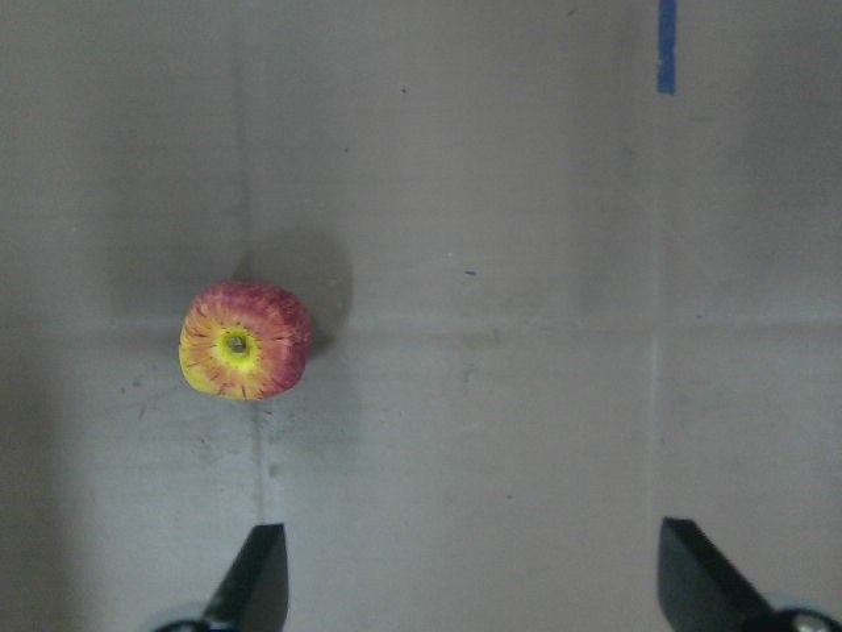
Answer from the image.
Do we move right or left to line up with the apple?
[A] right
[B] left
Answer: B
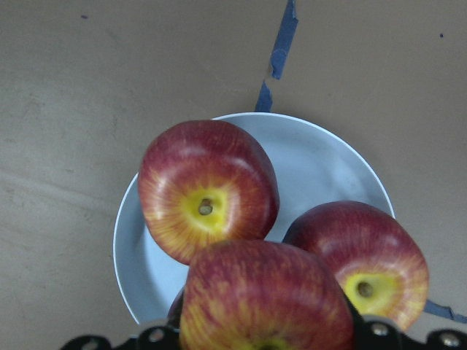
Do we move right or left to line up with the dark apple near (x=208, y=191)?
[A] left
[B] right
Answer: A
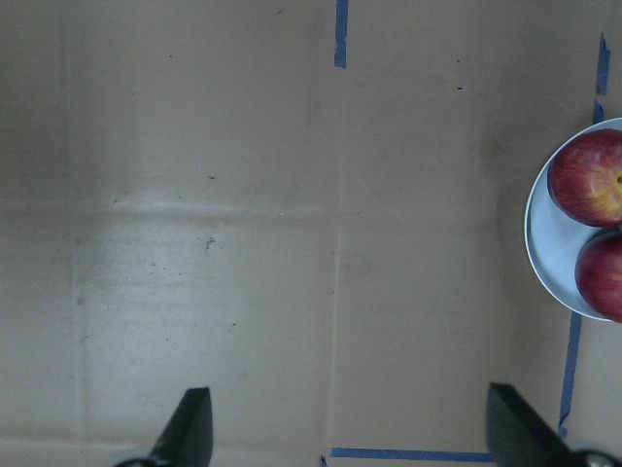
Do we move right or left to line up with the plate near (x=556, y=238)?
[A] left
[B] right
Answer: B
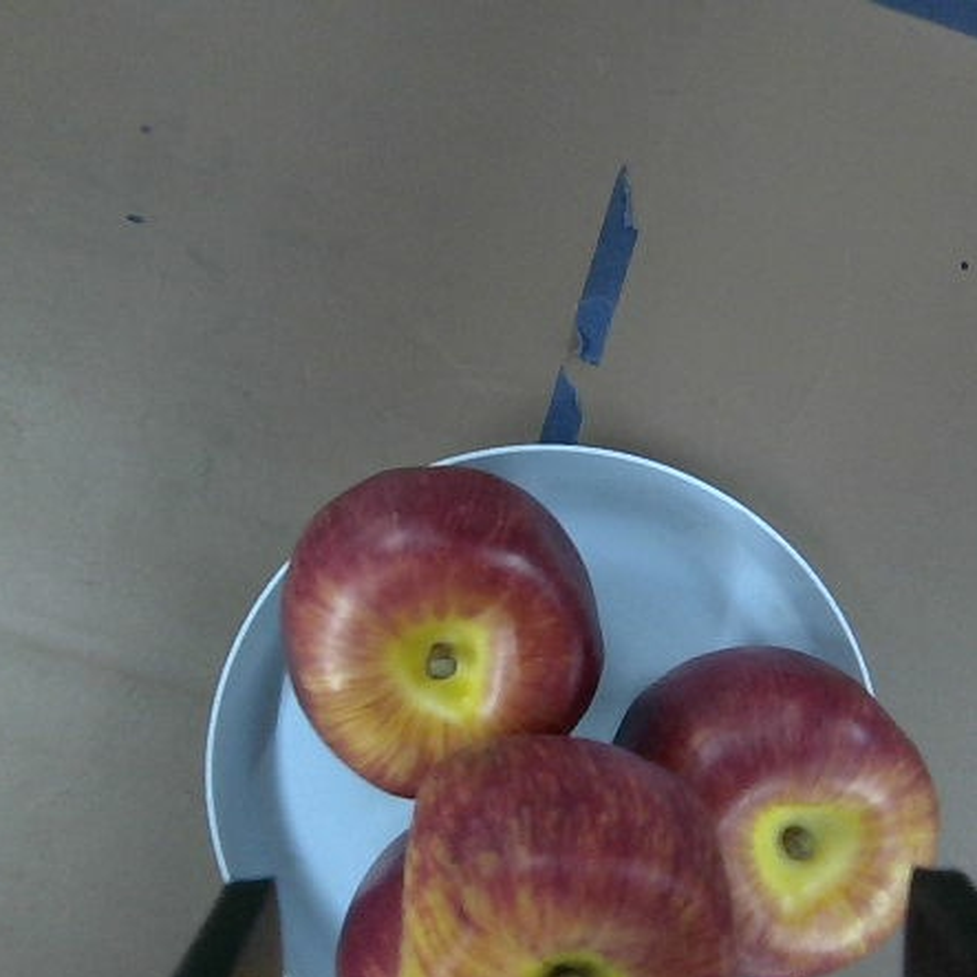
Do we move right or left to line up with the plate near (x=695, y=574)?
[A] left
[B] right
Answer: B
